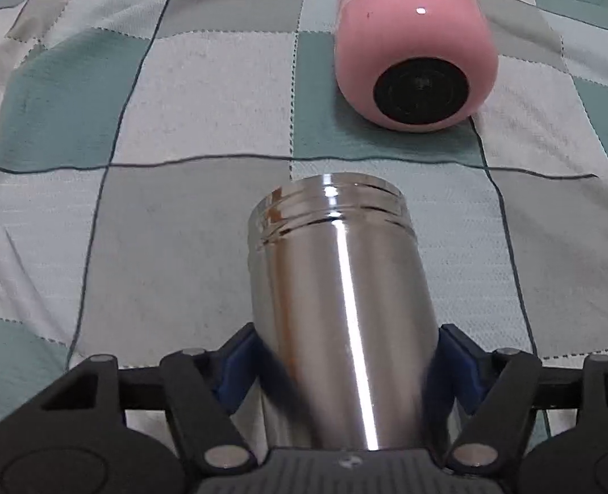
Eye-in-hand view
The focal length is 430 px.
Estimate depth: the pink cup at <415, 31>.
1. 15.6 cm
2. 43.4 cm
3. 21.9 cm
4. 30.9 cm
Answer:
1
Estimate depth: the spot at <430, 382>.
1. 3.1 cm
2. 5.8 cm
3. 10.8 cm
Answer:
3
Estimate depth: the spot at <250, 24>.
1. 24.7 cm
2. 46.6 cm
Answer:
1
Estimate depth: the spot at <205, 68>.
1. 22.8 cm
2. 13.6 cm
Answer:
1
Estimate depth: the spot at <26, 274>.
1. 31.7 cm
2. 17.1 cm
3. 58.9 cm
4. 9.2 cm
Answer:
2
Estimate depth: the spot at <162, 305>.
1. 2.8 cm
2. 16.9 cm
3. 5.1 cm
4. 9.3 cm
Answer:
2
